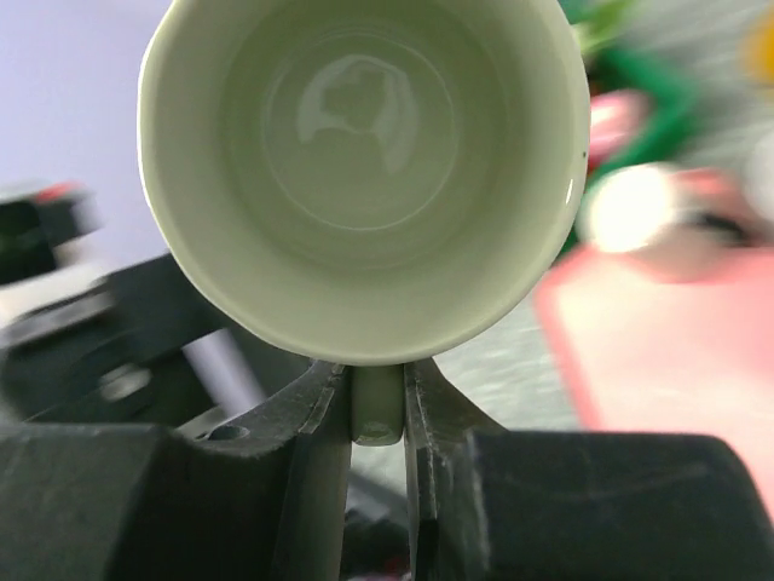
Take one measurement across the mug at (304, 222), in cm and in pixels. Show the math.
True size: about 8.4 cm
Edge pixels: (157, 222), (572, 222)
Apparent size = 572 - 157 = 415 px
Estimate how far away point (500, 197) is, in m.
0.120
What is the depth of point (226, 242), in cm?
11.4
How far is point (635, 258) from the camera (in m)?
0.406
